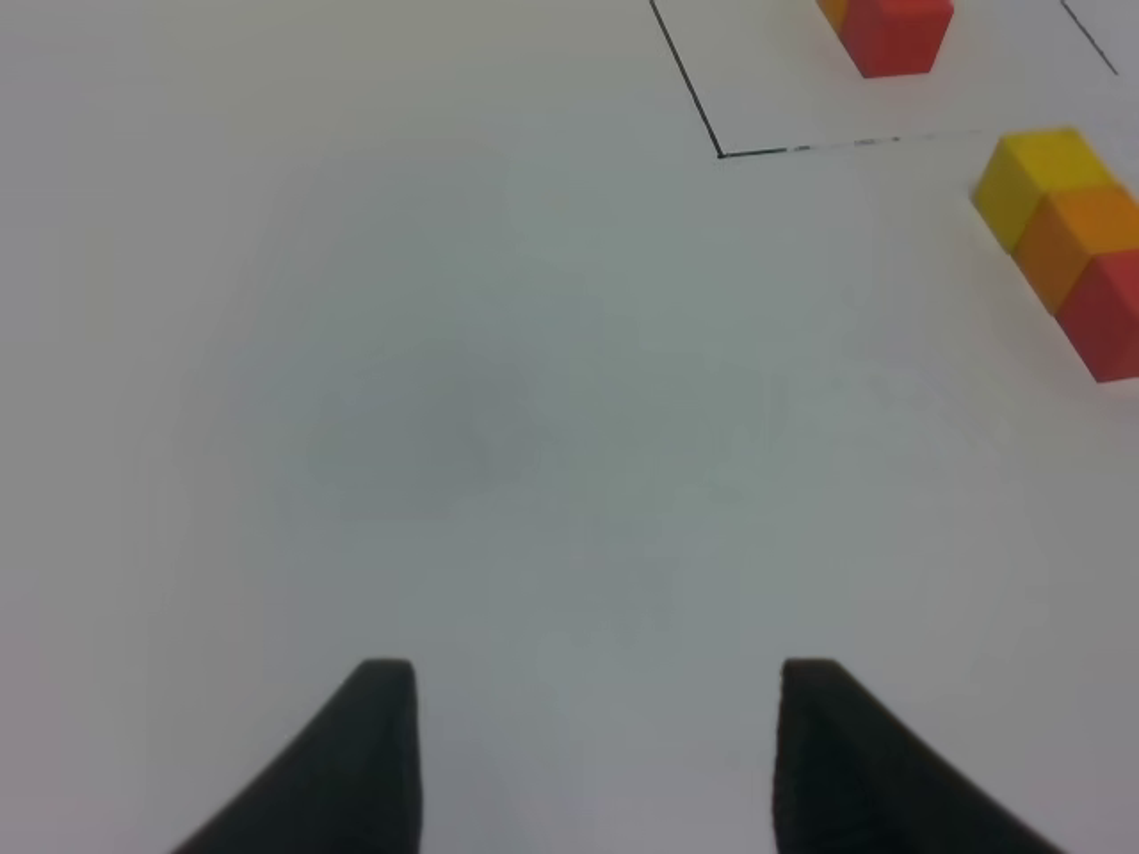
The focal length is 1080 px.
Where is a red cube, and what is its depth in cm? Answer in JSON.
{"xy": [892, 36], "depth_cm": 57.8}
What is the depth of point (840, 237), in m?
0.51
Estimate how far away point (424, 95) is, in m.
0.56
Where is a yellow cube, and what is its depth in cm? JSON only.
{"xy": [1034, 164], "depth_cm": 49.4}
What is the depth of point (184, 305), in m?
0.45
